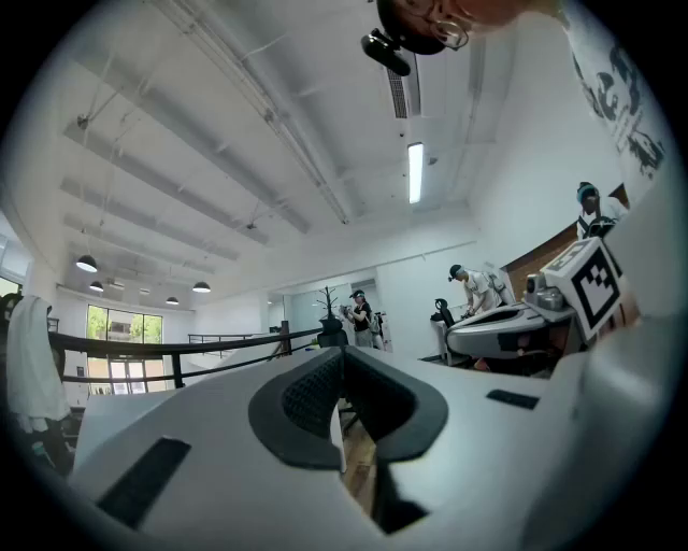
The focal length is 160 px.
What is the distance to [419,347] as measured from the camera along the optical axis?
3042mm

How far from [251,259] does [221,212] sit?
204.5cm

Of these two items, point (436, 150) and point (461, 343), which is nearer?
point (461, 343)

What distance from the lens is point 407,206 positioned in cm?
377.9

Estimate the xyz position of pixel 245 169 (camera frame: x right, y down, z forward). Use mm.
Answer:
(-1716, -1792, 2320)

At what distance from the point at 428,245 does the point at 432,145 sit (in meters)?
2.085

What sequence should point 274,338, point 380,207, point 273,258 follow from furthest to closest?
point 273,258 > point 380,207 > point 274,338

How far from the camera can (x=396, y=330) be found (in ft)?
10.815

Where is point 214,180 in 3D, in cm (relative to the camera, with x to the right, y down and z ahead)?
(-247.5, -175.4, 238.3)

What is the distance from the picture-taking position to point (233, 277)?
5.069 m

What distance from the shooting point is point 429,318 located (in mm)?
3117

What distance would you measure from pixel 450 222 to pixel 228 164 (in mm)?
4689

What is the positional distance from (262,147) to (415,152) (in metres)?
2.253

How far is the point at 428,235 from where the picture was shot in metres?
3.498

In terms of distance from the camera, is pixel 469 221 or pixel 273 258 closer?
pixel 469 221

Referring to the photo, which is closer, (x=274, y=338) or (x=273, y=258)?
(x=274, y=338)

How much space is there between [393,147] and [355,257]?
8.165 feet

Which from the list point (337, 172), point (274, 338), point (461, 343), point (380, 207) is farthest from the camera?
point (380, 207)

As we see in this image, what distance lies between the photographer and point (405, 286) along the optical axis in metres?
3.442

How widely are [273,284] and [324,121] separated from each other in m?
4.154

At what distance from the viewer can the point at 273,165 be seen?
237.8cm

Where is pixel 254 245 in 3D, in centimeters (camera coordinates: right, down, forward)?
(-283.4, -81.6, 474.9)

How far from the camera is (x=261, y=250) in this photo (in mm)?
4991
